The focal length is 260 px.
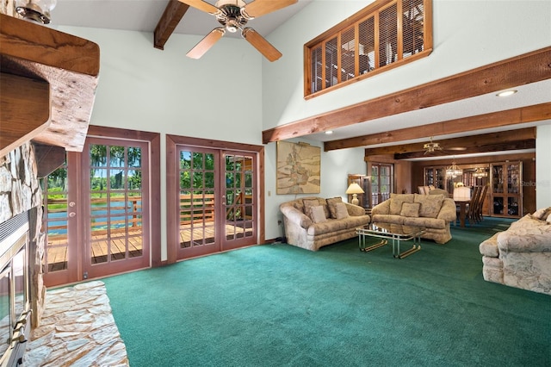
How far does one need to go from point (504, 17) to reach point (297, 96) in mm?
2679

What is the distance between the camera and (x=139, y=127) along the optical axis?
12.4 ft

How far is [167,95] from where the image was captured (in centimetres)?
406

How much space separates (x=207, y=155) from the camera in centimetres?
457

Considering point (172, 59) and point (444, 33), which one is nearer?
point (444, 33)

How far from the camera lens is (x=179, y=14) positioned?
124 inches

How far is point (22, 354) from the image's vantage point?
160 centimetres

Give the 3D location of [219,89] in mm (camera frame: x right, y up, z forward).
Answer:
(-984, 1670, 4645)

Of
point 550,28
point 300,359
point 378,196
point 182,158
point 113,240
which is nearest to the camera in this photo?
point 300,359

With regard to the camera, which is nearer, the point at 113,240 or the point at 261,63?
the point at 113,240

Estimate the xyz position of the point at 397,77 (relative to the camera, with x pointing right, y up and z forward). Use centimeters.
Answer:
(146, 126, 314)

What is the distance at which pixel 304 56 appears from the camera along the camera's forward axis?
4.33 meters

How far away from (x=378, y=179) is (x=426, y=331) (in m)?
7.28

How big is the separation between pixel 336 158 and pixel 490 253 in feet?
13.7

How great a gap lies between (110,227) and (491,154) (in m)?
11.4

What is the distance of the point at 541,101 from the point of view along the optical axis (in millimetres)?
3178

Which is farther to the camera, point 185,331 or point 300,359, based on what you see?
point 185,331

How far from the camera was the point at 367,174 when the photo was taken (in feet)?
26.7

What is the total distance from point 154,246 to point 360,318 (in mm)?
2978

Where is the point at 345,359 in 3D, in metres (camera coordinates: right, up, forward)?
(0.49, -1.22, 1.82)

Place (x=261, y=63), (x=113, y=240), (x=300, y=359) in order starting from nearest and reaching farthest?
(x=300, y=359) → (x=113, y=240) → (x=261, y=63)

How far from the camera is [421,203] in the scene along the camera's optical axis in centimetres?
589

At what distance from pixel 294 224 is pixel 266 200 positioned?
0.74 metres
